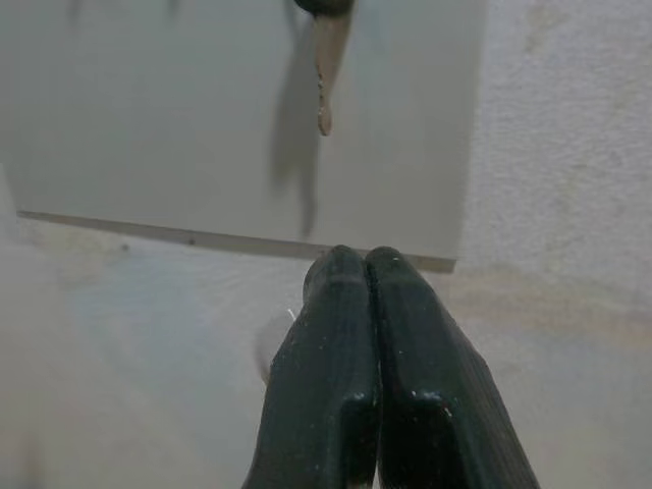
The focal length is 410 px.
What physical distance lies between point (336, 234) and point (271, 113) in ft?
0.215

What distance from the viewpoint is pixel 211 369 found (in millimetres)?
267

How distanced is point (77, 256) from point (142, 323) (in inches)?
2.47

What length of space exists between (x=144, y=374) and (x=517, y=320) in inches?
9.76

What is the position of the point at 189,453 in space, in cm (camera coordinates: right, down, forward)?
(-10.2, 15.8, 30.3)

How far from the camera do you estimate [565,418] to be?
200 millimetres

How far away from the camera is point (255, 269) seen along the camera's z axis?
0.228 m

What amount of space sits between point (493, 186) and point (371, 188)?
5.3 cm

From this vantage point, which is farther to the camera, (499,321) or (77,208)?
(77,208)

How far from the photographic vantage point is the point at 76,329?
30.2cm

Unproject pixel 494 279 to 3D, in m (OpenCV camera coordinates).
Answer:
(0.077, 0.018, 0.189)

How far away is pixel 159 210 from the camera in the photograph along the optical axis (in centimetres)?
23.8

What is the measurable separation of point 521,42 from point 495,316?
0.387 ft

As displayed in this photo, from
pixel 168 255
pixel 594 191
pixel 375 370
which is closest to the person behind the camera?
pixel 375 370

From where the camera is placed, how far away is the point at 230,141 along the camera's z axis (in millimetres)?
206

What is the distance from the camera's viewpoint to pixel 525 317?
0.626ft

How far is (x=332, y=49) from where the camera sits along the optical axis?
17.4 cm

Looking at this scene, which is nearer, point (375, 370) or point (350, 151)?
point (375, 370)

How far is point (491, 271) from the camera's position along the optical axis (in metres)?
0.188

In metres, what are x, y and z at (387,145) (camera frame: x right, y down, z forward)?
(0.026, -0.042, 0.181)

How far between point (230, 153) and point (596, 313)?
18.6cm

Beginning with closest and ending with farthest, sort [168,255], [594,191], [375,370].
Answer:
[375,370] → [594,191] → [168,255]

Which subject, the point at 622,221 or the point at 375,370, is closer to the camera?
the point at 375,370
